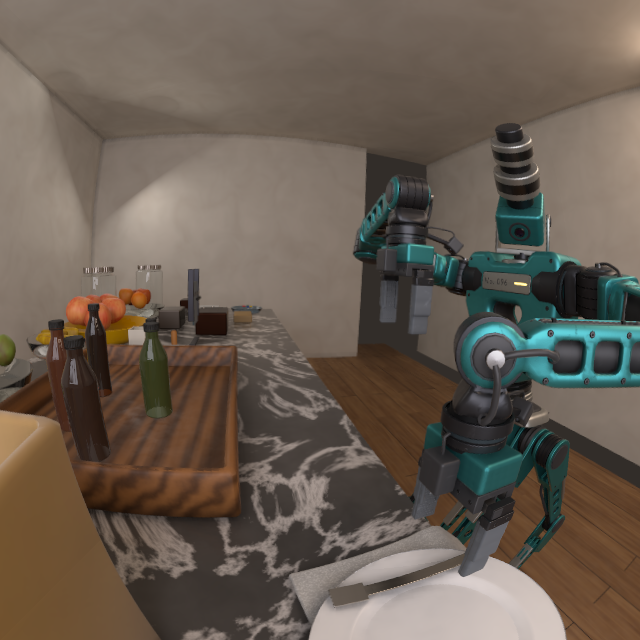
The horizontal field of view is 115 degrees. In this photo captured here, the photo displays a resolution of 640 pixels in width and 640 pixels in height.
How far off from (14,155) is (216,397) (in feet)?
8.337

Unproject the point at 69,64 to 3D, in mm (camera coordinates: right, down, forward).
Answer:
(-1882, -1919, 1310)

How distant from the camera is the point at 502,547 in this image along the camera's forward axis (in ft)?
3.240

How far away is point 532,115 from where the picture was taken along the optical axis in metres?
2.046

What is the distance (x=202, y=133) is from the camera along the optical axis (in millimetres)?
3160

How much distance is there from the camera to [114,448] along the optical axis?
49.9cm

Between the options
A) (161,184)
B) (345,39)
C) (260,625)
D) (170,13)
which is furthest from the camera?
(161,184)

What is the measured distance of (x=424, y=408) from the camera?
99.51 inches

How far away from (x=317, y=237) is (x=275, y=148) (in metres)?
1.210

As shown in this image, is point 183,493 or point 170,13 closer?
point 183,493

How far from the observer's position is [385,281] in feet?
1.796

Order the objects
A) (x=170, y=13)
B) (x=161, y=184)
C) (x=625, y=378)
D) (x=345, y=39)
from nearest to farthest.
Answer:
1. (x=625, y=378)
2. (x=170, y=13)
3. (x=345, y=39)
4. (x=161, y=184)

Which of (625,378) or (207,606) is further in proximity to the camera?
(207,606)

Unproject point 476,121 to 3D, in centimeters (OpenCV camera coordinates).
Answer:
(154.1, -195.5, 246.9)

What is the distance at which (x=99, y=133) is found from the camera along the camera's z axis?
2657 millimetres

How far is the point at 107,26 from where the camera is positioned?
107.7cm

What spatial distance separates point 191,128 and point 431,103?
8.415ft

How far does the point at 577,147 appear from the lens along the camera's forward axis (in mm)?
1744

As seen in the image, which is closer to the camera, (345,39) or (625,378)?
(625,378)

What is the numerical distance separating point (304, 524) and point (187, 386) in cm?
58.8

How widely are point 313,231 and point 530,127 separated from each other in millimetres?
2678

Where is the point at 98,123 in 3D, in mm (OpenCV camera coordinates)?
(-2393, -2123, 2412)

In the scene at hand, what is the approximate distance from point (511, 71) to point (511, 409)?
102.54 inches
